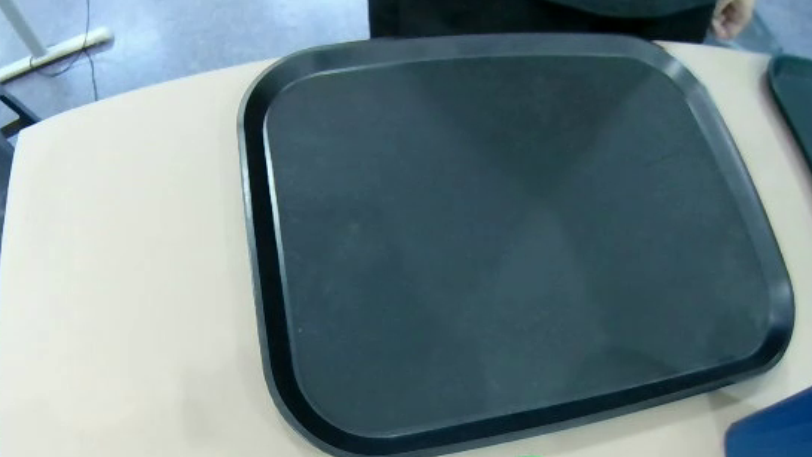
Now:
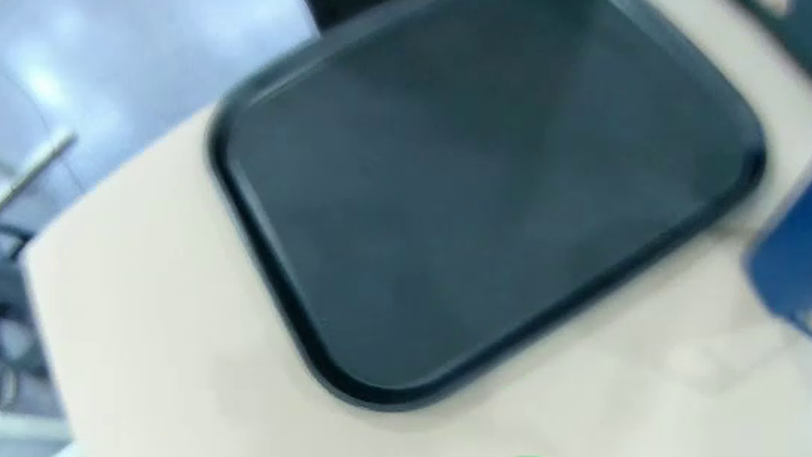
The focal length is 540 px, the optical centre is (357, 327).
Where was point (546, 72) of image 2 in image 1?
[615, 173]
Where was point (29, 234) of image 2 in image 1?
[30, 116]
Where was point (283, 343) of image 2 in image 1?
[246, 341]
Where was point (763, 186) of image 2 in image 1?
[776, 372]
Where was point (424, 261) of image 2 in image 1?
[425, 315]
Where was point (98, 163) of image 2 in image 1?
[122, 73]
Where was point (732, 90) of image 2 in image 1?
[781, 265]
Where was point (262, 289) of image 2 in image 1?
[245, 275]
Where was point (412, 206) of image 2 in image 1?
[434, 253]
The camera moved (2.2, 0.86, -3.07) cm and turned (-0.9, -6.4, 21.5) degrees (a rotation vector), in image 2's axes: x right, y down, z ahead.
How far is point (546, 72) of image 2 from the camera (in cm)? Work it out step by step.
In image 1: (615, 173)
Lens distortion: too large to triangulate
Depth ≈ 31.6 cm
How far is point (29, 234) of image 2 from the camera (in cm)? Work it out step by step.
In image 1: (30, 116)
Lens distortion: too large to triangulate
Depth ≈ 126.7 cm
